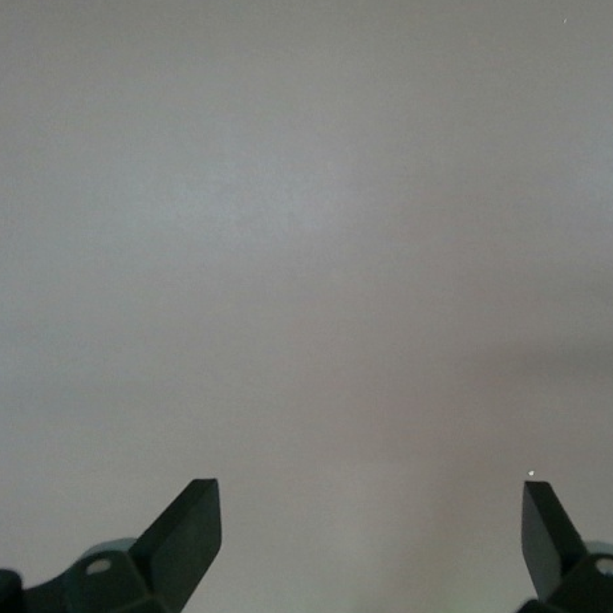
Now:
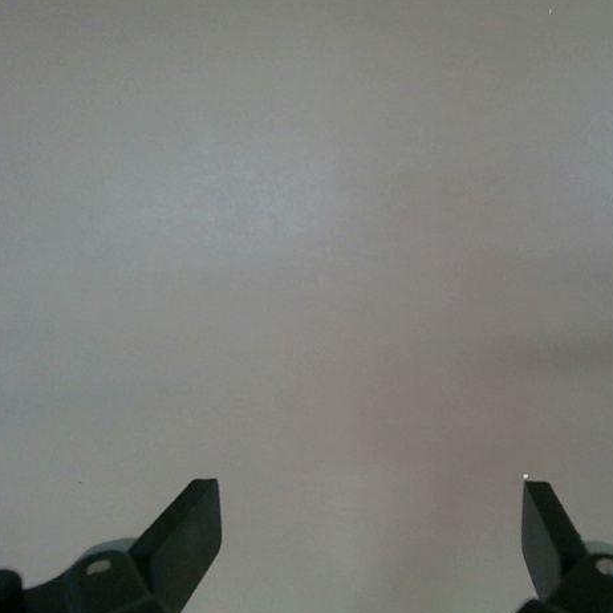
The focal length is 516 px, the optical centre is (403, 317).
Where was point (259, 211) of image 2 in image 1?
[276, 209]
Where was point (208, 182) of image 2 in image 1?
[228, 179]
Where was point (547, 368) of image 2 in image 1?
[554, 368]
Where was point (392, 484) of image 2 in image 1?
[400, 479]
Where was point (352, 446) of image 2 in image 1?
[361, 441]
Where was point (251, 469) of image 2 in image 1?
[262, 461]
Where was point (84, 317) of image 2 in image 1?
[102, 309]
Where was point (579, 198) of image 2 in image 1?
[589, 202]
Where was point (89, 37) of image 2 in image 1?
[116, 37]
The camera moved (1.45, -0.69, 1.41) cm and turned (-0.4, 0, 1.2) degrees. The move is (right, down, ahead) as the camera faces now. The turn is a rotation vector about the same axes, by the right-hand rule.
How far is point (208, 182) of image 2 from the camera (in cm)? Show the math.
Same point in image 1: (228, 179)
Lens distortion: small
Corrected for the turn = (228, 179) rotated by (0.4, 0, -1.2) degrees = (225, 179)
Shift in x = 225 - 208 = 17 px
Pixels from centre = 225 - 403 = -178 px
Depth = (focal length * move right - pixels from centre * move ahead) / shift = (516 * 1.45 - (-178) * 1.41) / 17 = (748.2 - (-250.98)) / 17 = 999.18 / 17 = 58.8 cm
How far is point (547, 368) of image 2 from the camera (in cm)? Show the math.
Same point in image 1: (554, 368)
Lens distortion: small
Corrected for the turn = (554, 368) rotated by (0.4, 0, -1.2) degrees = (555, 361)
Shift in x = 555 - 547 = 8 px, too small to triangulate
Depth by eye ≈ 62.3 cm
